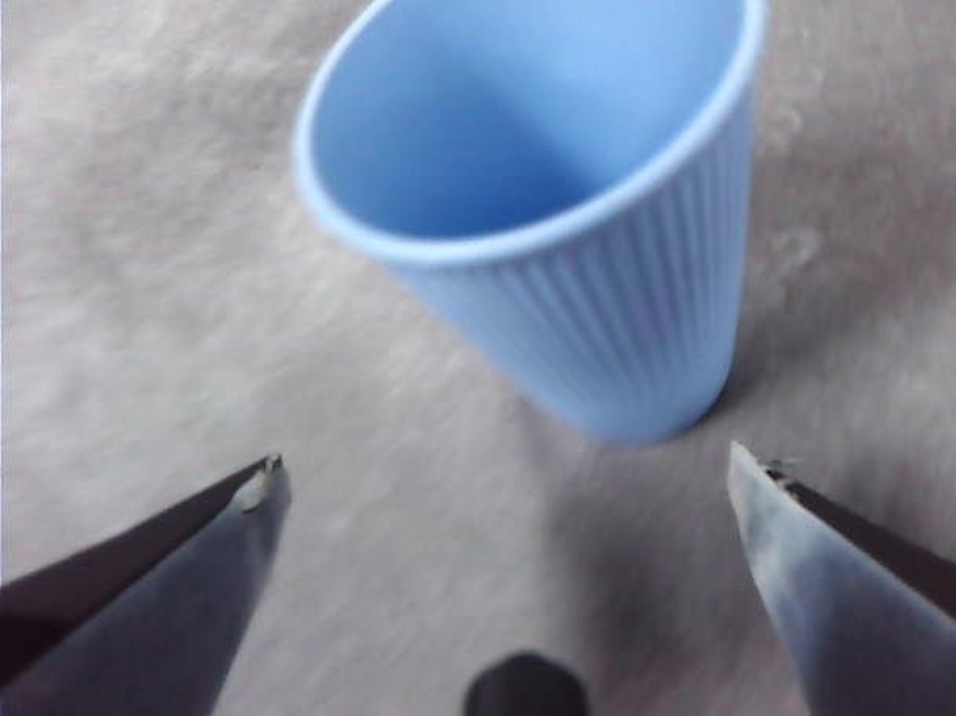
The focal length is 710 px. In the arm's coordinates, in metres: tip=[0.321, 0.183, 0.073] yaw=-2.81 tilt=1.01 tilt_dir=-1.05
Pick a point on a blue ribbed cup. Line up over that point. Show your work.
Blue ribbed cup: at (525, 131)
Going straight down, the gripper lands at: (578, 568)
Error right in the image ≈ 0.007 m (measured parallel to the ground, though from here the point appears left of the landing spot)
Error up in the image ≈ 0.083 m
Image right, in the arm's axes = (cos(yaw), sin(yaw)) = (cos(-2.81), sin(-2.81)) = (-0.946, -0.326)
Image up, in the arm's axes = (-sin(yaw), cos(yaw)) = (0.326, -0.946)
Move = error right × image right + error up × image up = 0.007 × (-0.946, -0.326) + 0.083 × (0.326, -0.946) = (0.020, -0.081) m
Goal = tip + move = (0.321, 0.183) + (0.020, -0.081) = (0.341, 0.102) m
Distance to move = √(0.020² + (-0.081)²) = 0.083 m
Lined up already (within 0.02 m)? 0.083 ≥ 0.02, so no
